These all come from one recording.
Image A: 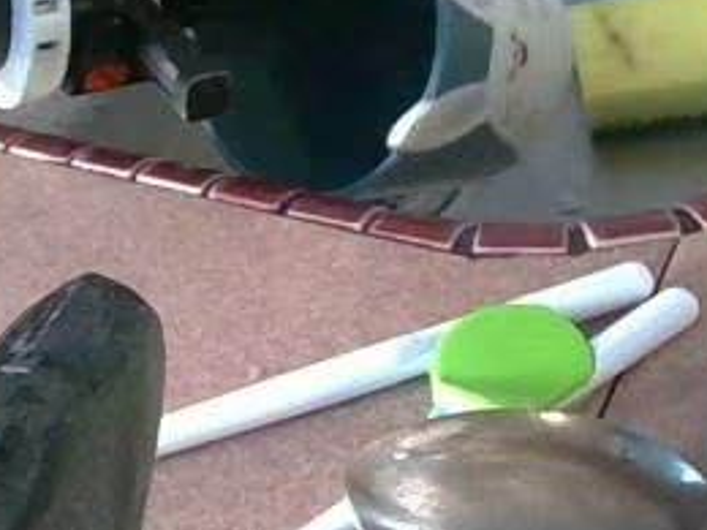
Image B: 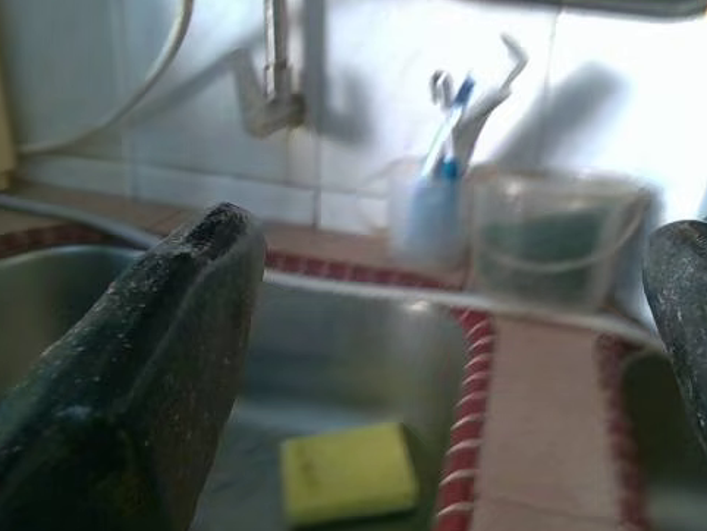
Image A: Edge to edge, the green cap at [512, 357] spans 26 millimeters.
